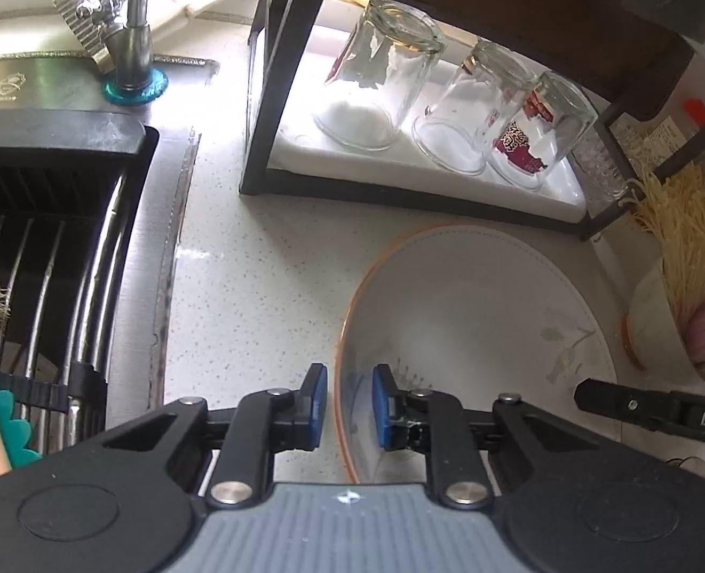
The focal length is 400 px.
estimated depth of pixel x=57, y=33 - 8.0 inches
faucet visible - yes
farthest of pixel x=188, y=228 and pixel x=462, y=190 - pixel x=462, y=190
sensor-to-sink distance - 8.6 inches
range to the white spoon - no white spoon in view
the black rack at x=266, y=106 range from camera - 6.1 inches
